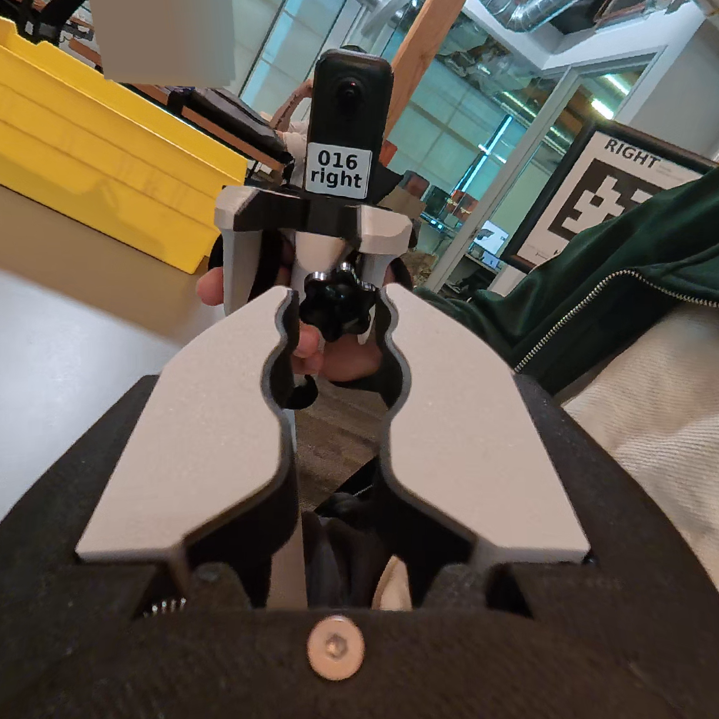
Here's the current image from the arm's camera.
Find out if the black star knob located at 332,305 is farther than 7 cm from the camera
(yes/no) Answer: Yes.
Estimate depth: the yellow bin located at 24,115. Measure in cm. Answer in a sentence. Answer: It's roughly 34.6 cm from the lens.
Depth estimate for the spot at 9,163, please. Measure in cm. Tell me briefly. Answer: About 36.4 cm from the camera.
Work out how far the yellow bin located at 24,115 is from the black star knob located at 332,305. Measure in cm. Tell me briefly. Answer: Estimated: 37.0 cm.
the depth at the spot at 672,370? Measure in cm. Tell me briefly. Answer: Close to 28.4 cm.
